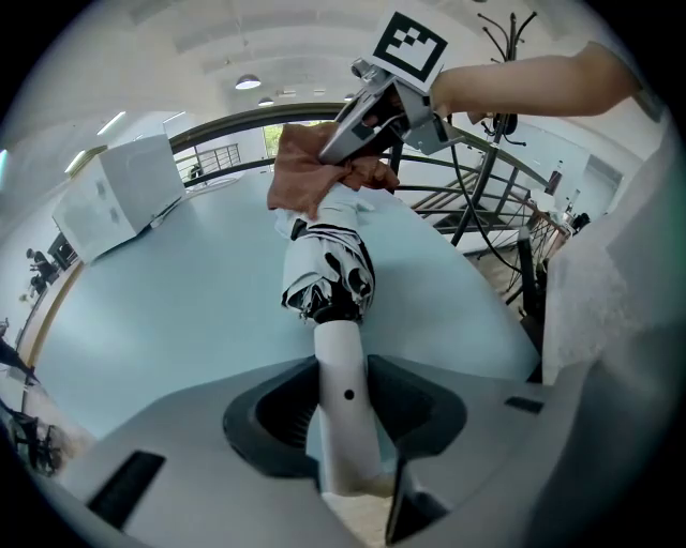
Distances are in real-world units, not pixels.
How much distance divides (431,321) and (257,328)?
0.519ft

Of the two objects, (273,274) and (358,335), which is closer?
(358,335)

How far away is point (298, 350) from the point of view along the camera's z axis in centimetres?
11.9

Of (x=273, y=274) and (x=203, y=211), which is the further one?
(x=203, y=211)

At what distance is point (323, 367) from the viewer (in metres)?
0.09

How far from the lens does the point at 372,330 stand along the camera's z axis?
13.3cm

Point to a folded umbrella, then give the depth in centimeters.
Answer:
(327, 273), 10.4 centimeters

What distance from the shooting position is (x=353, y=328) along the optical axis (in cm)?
10.2

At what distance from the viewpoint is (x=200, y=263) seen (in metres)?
0.19

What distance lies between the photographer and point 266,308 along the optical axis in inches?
5.67

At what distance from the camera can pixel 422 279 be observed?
17.3cm

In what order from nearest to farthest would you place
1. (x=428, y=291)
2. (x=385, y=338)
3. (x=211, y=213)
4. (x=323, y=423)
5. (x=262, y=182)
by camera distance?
(x=323, y=423)
(x=385, y=338)
(x=428, y=291)
(x=211, y=213)
(x=262, y=182)

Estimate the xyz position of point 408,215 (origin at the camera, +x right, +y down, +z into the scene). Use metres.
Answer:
(0.124, -0.114, 0.283)

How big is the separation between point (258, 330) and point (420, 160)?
1.13m

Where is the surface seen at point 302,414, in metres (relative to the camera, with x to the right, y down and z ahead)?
(-0.023, 0.081, 0.076)

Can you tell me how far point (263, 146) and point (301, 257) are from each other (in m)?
6.87

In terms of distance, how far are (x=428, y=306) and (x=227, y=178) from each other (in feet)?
2.71

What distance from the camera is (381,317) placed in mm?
142
